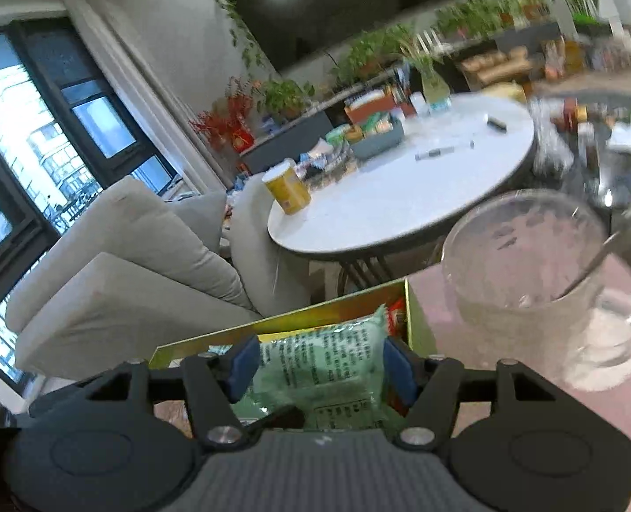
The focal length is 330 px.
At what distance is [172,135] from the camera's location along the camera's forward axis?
2.009 metres

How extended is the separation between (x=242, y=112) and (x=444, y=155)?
189.6 cm

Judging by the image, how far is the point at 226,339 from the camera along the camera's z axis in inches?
11.21

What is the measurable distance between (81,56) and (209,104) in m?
1.102

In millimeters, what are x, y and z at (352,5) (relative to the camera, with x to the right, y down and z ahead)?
(246, -1729, 1765)

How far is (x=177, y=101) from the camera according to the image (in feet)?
6.856

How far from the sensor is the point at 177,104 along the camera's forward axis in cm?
208.1

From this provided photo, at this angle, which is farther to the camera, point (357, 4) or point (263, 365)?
point (357, 4)

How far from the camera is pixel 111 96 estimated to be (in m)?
1.795

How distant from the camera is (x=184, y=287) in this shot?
56.4cm

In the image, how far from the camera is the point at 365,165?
2.796 ft

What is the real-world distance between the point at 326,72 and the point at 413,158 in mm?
1712

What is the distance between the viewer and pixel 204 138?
7.391ft

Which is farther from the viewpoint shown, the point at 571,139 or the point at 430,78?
the point at 430,78

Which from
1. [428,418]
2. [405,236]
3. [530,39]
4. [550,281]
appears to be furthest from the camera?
[530,39]

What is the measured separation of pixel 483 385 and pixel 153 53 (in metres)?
2.785

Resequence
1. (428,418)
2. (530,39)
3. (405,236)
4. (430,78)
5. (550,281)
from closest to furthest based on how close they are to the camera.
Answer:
1. (428,418)
2. (550,281)
3. (405,236)
4. (430,78)
5. (530,39)

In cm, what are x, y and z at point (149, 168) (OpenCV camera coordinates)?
(-115.7, -61.1, 202.4)

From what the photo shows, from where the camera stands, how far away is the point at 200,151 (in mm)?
2207

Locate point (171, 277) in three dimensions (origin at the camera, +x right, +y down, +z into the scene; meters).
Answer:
(-0.261, 0.037, 0.554)

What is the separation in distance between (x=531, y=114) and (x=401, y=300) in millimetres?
741

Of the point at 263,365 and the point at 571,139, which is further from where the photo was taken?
the point at 571,139

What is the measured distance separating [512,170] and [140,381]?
621mm
